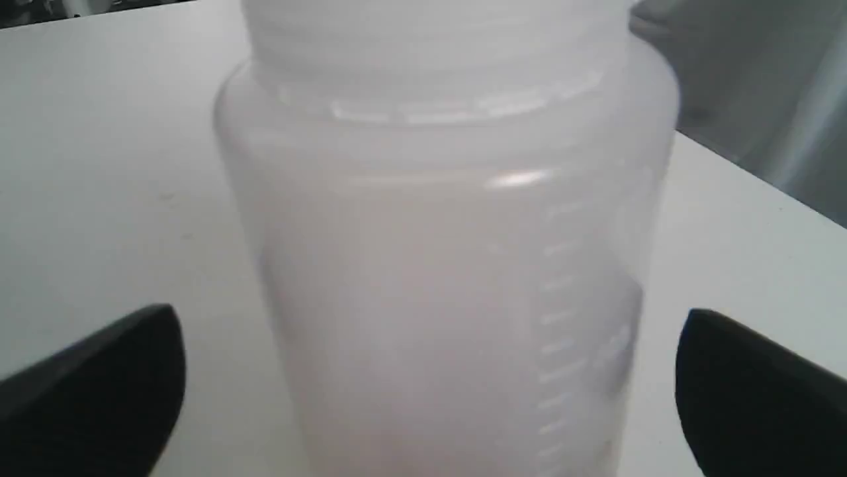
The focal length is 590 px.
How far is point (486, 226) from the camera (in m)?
0.32
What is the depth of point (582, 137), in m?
0.40
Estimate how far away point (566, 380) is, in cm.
22.8
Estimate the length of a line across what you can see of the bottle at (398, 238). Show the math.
Actual size ~ 20.8 cm
Edges: (247, 238), (650, 238)
Apparent size = 650 - 247 = 403 px
